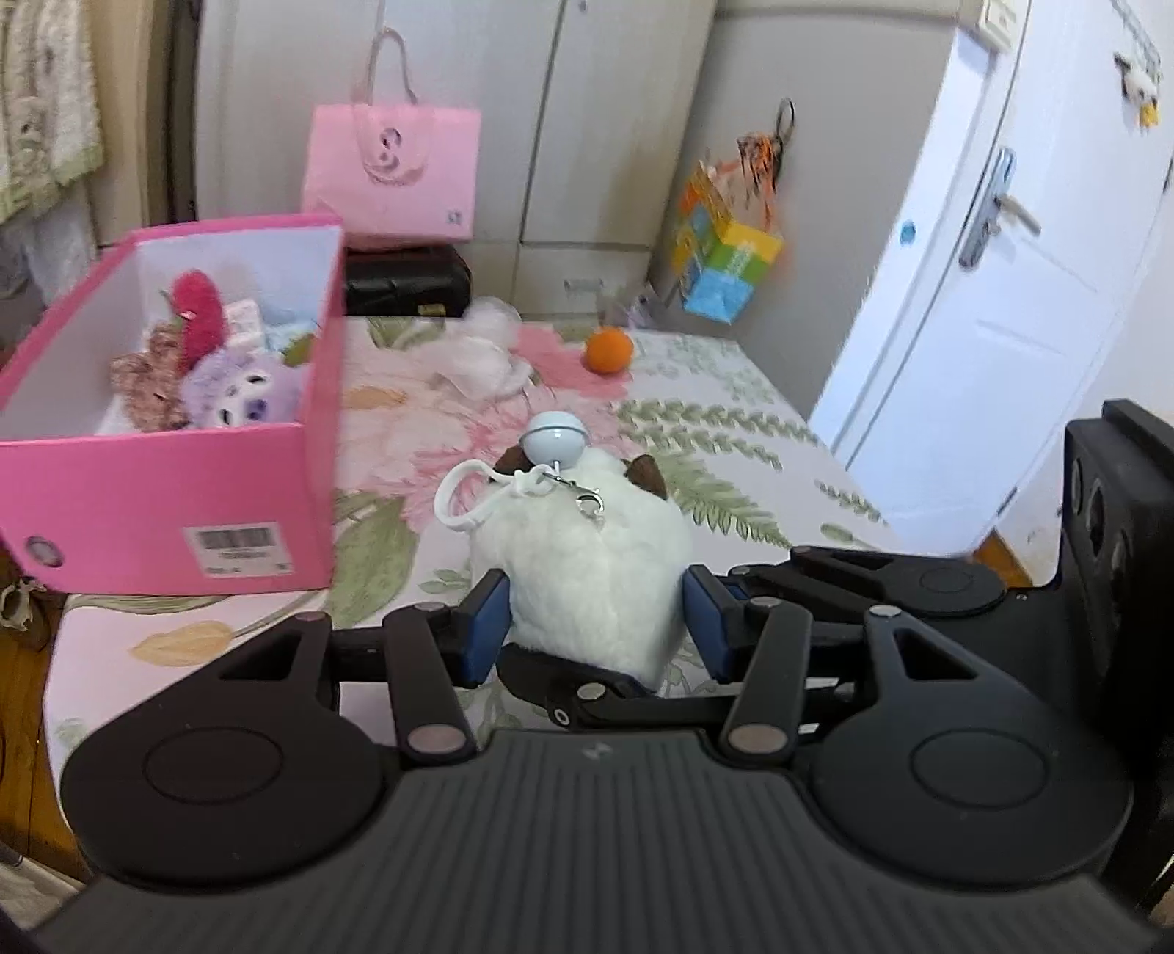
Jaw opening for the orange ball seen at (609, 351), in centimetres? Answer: Around 4 cm.
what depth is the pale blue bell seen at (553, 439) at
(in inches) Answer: Around 6 in.
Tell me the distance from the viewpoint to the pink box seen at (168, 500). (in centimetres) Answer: Around 18 cm.
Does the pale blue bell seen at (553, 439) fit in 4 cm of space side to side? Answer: Yes.
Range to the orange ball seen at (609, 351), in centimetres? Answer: Around 47 cm.
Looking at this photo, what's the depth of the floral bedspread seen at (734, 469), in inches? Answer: Around 16 in.
